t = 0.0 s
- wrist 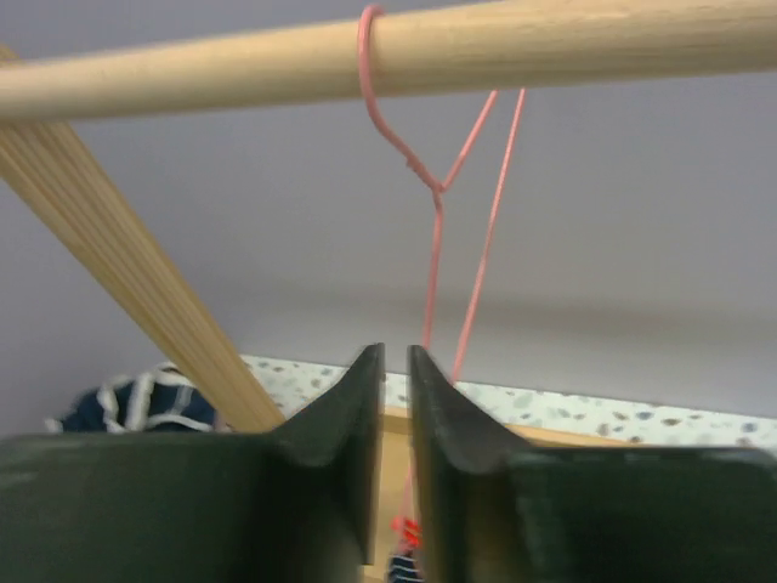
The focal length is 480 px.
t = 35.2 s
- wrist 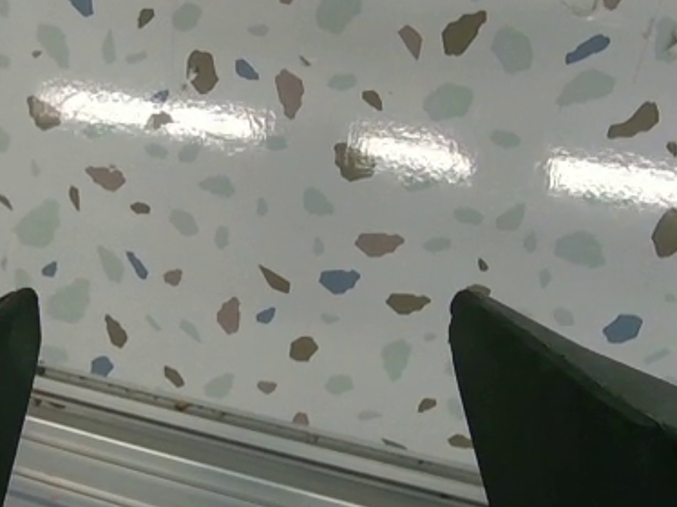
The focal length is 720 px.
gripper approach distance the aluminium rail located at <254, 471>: 59 mm
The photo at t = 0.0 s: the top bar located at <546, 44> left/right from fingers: right: 48 mm
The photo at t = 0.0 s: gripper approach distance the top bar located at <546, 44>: 77 mm
